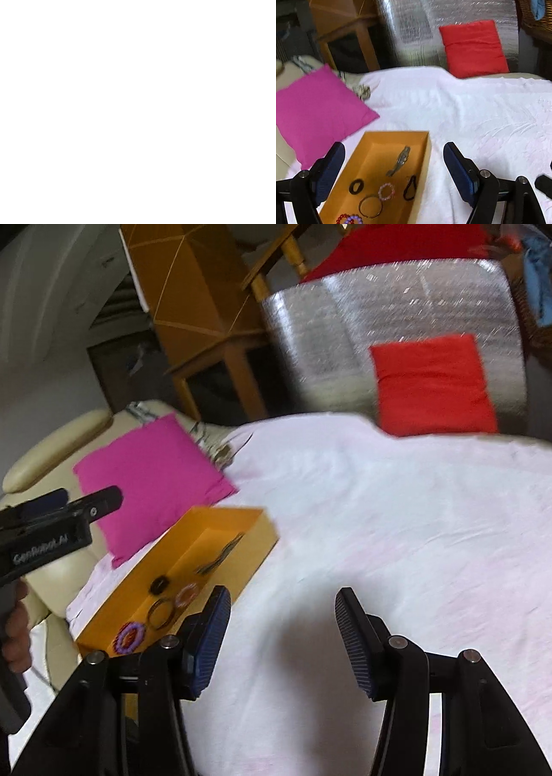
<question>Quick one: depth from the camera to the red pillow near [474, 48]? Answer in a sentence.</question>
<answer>From where the picture was taken, the red pillow near [474, 48] is about 783 mm away.</answer>
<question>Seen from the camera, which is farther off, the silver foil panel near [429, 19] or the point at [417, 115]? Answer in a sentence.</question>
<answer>Out of the silver foil panel near [429, 19] and the point at [417, 115], the one further from the camera is the silver foil panel near [429, 19].</answer>
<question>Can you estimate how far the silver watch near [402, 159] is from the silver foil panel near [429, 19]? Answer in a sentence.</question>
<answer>The distance of the silver foil panel near [429, 19] from the silver watch near [402, 159] is about 900 mm.</answer>
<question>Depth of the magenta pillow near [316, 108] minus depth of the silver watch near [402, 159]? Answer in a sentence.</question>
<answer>The difference in camera distance, the magenta pillow near [316, 108] minus the silver watch near [402, 159], is 83 mm.</answer>
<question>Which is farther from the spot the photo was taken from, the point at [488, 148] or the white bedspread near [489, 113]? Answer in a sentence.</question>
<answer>Comparing the point at [488, 148] with the white bedspread near [489, 113], the object at greater depth is the white bedspread near [489, 113].</answer>
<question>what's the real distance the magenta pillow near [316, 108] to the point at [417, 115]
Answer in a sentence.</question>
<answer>The 3D distance between the magenta pillow near [316, 108] and the point at [417, 115] comes to 381 mm.</answer>
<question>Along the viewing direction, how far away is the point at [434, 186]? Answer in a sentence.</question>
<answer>Along the camera's viewing axis, the point at [434, 186] is 311 mm out.</answer>
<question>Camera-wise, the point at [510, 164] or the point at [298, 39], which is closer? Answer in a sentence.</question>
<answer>Out of the point at [510, 164] and the point at [298, 39], closest to the camera is the point at [510, 164].</answer>
